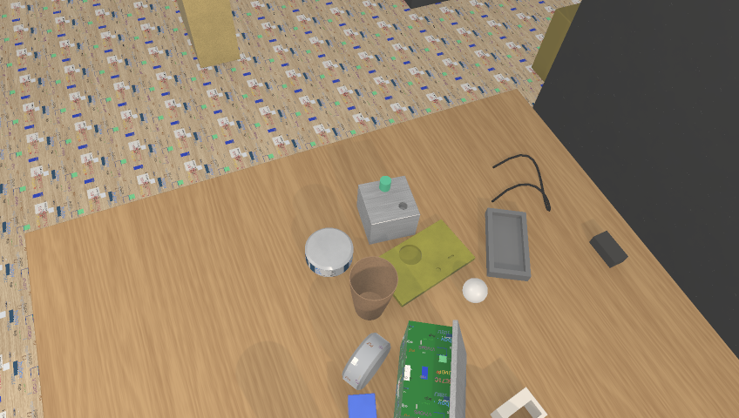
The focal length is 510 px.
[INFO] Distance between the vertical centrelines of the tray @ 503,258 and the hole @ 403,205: 8.0 inches
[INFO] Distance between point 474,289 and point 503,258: 4.3 inches
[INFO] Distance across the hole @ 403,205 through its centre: 0.6 inches
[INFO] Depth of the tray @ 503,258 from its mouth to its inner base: 0.4 inches
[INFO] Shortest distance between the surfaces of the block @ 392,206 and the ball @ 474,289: 5.2 inches
